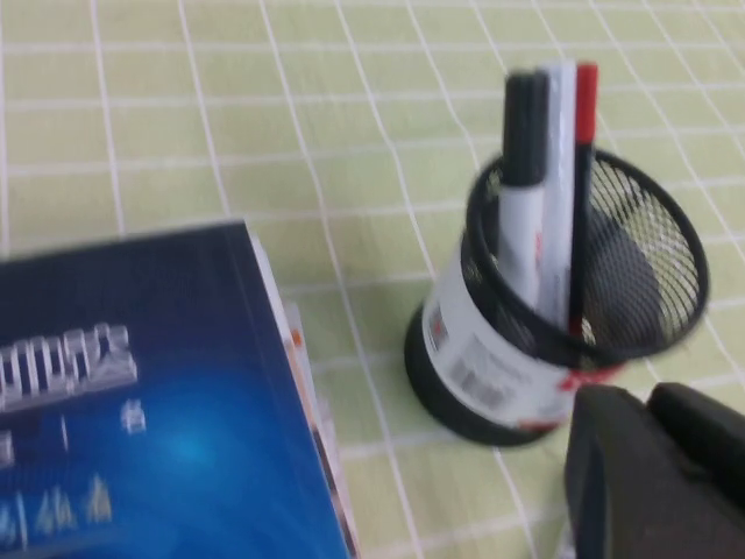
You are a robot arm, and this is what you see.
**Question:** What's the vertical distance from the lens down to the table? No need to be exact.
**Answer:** The camera is at 284 mm.

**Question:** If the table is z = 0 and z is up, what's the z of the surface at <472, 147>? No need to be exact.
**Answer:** It's 0 mm up.

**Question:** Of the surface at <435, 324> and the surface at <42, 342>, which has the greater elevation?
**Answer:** It's the surface at <42, 342>.

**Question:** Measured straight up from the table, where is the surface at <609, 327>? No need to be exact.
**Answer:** Its height is 74 mm.

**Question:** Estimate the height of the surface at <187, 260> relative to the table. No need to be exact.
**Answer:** It's 65 mm up.

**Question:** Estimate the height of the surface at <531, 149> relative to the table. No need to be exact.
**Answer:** It's 115 mm up.

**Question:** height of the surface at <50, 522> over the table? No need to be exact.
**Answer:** It's 62 mm up.

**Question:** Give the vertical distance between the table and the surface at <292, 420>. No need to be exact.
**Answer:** It's 64 mm up.

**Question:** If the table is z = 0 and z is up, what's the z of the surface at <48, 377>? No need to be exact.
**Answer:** Its height is 64 mm.

